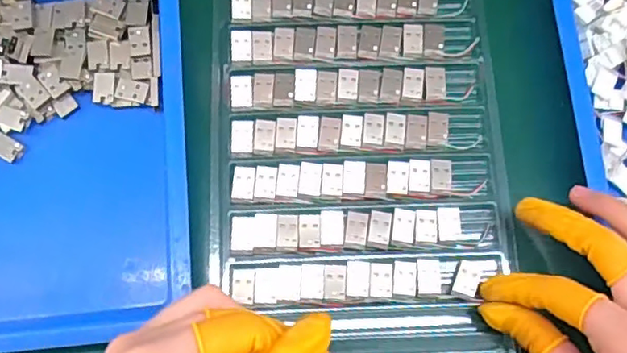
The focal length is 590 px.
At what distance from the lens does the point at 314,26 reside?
351mm

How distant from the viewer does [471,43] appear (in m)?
0.349

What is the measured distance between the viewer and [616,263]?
26.7 centimetres

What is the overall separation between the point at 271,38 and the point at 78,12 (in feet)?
0.371

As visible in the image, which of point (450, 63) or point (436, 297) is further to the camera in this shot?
point (450, 63)

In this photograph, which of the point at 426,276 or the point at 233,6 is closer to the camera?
the point at 426,276

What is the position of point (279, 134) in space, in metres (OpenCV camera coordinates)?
(-0.019, -0.024, 0.333)

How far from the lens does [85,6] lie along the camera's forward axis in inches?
13.50

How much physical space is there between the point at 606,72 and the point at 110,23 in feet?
0.948

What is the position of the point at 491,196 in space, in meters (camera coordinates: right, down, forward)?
(0.099, 0.011, 0.327)

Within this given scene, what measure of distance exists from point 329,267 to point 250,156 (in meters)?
0.076

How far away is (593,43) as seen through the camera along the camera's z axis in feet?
1.130

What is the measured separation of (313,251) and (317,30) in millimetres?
132

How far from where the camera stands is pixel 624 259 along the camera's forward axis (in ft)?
0.870

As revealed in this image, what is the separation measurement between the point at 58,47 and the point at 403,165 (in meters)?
0.209

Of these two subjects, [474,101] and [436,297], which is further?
[474,101]

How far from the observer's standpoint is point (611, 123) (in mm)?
336

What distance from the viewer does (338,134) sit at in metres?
0.333

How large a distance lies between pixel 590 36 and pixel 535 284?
0.160 m

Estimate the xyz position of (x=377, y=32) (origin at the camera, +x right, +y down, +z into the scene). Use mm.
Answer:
(38, -86, 350)

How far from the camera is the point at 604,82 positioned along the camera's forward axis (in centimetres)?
34.0
